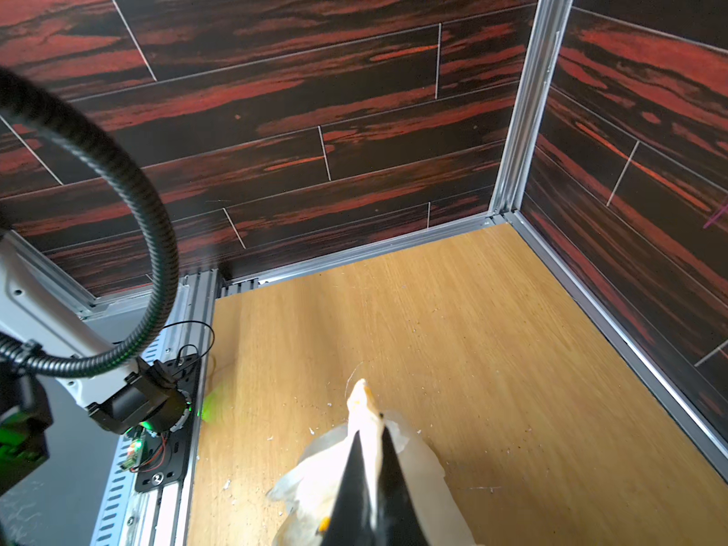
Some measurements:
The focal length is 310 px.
1. How much distance lies between point 252,480 and point 688,380, point to point? (Unit: mm)
655 millimeters
2. For this image, determine the depth of point 688,380. (Unit: mm)
450 millimeters
3. closest to cam between point 252,480 and point 383,203?
point 252,480
4. From where the camera sits, does point 557,494 lie nearer than point 631,373? True or false?
true
5. For point 172,334 and point 299,396, whose distance to the camera is larger?
point 172,334
6. How far do you reckon point 383,203 is from point 557,494? (Unit: mm)
566 millimeters
7. I'm wondering how far point 631,373 is from point 299,396. (Unit: mm)
535 millimeters
